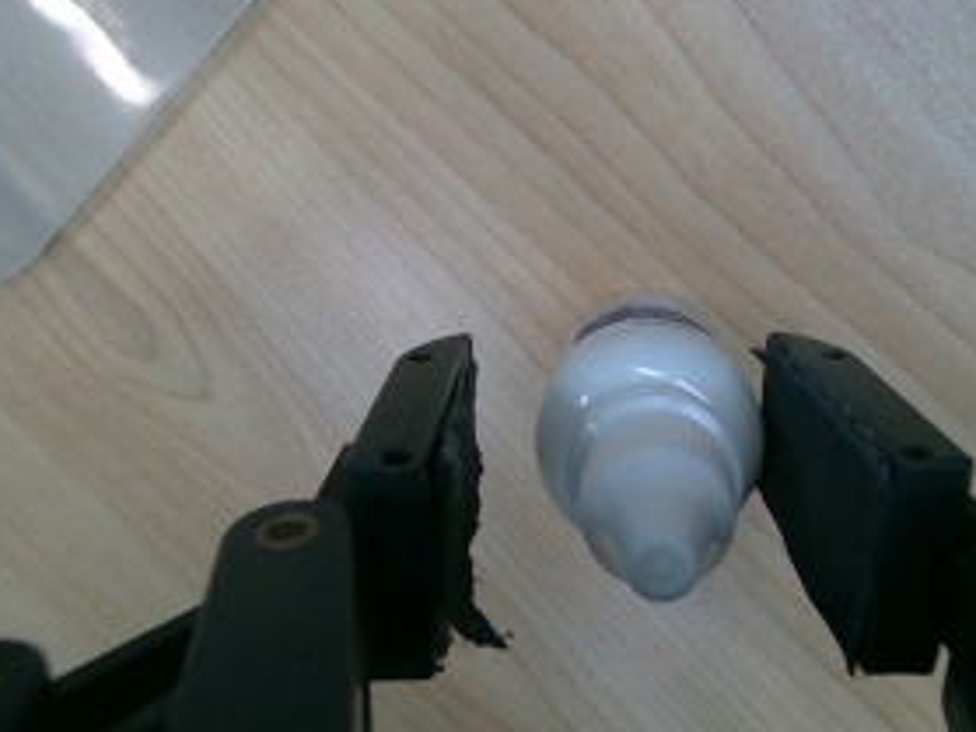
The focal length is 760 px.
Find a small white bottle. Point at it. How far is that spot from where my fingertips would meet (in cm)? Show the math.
Where the fingertips would meet: at (614, 384), depth ~ 11.2 cm
Small white bottle: at (652, 457), depth ~ 7.4 cm
Forward = object depth - fingertip depth = 7.4 - 11.2 = -3.8 cm
Right of the fingertips ~ 0.1 cm
Down from the fingertips ~ 0.5 cm
Straight-line distance = sqrt(forward**2 + right**2 + down**2) = sqrt((-3.8)**2 + 0.1**2 + 0.5**2) = 3.8 cm
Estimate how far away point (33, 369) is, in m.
0.159
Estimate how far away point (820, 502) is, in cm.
8.1
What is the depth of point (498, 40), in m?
0.139
